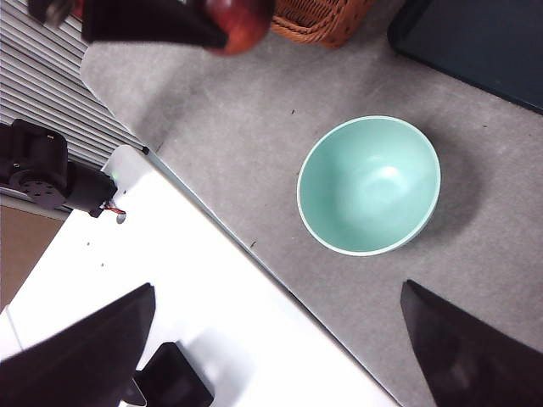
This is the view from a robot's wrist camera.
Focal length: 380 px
(1) what's the in-plane offset to the plum at 241,21 from the tool tip's line
Answer in a sentence.
Solution: I'd say 0.021 meters left and 0.088 meters up.
(2) What's the sideways correction so the jaws line up with the bowl at 368,184? Tell me briefly.
Solution: 0.086 meters right.
(3) What's the forward offset of the bowl at 368,184 from the fingertips along the tool axis? Tell me briefly.
Solution: Close to 0.243 meters.
(4) How much reach is still needed along the approach axis to get level with the plum at 241,21? Tell me briefly.
Solution: 0.124 meters or so.
